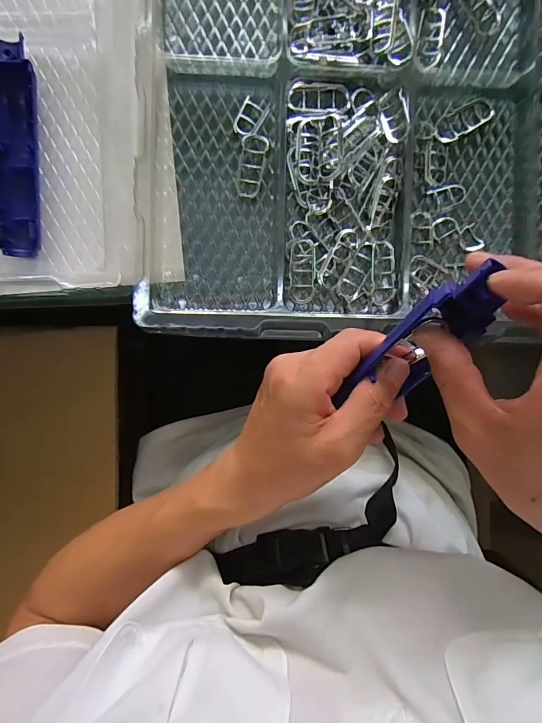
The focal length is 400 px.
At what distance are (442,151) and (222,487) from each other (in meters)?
0.332

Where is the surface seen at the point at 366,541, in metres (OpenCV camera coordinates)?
(0.075, 0.142, 0.317)

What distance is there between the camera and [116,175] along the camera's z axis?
335mm

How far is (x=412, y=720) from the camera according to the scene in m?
0.218

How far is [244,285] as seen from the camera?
0.348 meters

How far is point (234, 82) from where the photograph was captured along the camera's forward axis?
0.342 meters

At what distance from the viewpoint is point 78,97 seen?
339mm

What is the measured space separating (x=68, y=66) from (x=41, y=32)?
3.5 centimetres

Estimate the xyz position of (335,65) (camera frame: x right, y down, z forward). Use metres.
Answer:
(0.052, -0.241, 0.327)

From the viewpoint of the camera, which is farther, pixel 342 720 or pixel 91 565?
pixel 91 565

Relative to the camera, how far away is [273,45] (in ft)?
1.126

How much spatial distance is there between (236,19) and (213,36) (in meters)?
0.025

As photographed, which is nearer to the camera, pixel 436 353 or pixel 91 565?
pixel 436 353

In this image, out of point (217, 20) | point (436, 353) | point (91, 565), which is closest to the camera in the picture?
point (436, 353)

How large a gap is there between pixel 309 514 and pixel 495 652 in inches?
5.67

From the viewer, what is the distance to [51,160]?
13.48 inches

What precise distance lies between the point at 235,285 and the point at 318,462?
17.9 cm

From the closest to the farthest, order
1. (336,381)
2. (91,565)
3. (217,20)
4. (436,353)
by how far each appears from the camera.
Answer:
(436,353)
(336,381)
(91,565)
(217,20)

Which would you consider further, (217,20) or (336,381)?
(217,20)

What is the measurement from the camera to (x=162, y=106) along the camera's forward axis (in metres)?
0.339

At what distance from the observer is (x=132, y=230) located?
34.6cm

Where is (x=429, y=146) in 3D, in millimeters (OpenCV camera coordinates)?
(136, -184, 344)

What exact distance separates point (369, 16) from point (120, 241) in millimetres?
275
